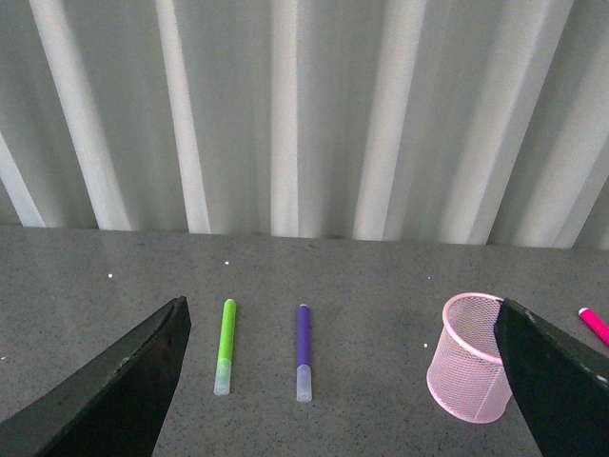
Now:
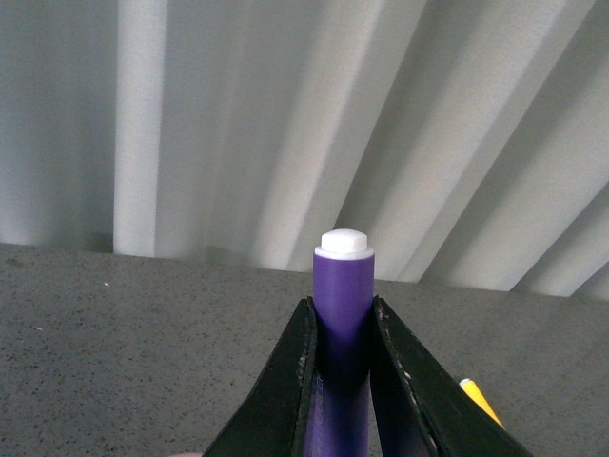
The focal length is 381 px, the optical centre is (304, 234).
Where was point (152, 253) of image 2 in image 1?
[381, 238]
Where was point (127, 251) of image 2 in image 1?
[366, 237]
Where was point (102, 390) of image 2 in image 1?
[389, 301]
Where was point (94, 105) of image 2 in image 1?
[353, 151]
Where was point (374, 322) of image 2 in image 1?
on the gripper
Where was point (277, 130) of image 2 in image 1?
[457, 149]
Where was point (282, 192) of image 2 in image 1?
[463, 188]
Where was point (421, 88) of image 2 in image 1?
[556, 105]
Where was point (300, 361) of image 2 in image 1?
on the gripper
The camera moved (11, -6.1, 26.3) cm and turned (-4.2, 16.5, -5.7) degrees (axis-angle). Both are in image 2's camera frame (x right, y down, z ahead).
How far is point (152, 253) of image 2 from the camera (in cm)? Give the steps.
Same point in image 1: (381, 238)
Lens distortion: small
Corrected for the turn = (381, 238) rotated by (4.2, -16.5, 5.7) degrees = (271, 212)
Shift in x = 271 − 152 = 119 px
Pixels from centre = 271 − 304 = -33 px
Depth = (focal length × move right − pixels from centre × move ahead) / shift = (381 × 11 − (-33) × 26.3) / 119 = (4191 − (-867.9)) / 119 = 5058.9 / 119 = 42.5 cm
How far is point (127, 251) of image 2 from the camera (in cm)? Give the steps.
Same point in image 1: (366, 237)
Lens distortion: small
Corrected for the turn = (366, 237) rotated by (4.2, -16.5, 5.7) degrees = (256, 210)
Shift in x = 256 − 127 = 129 px
Pixels from centre = 256 − 304 = -48 px
Depth = (focal length × move right − pixels from centre × move ahead) / shift = (381 × 11 − (-48) × 26.3) / 129 = (4191 − (-1262.4)) / 129 = 5453.4 / 129 = 42.3 cm
